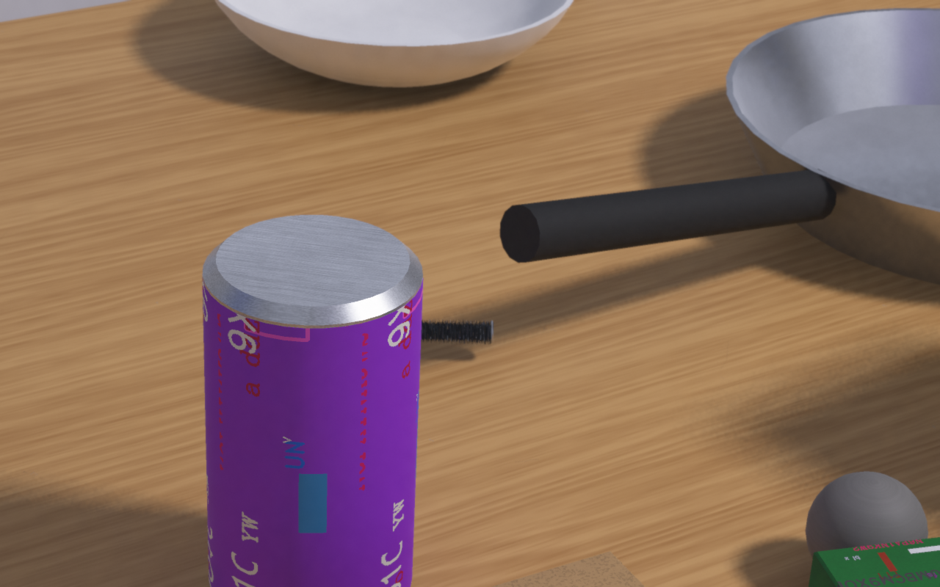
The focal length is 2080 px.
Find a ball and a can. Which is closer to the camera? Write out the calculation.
Ball: pixel (863, 513), depth ≈ 66.9 cm
Can: pixel (311, 404), depth ≈ 60.8 cm
Comparison: 60.8 < 66.9
Closer: can
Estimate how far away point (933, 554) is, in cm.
64.5
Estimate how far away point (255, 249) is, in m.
0.626
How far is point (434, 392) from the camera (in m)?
0.789
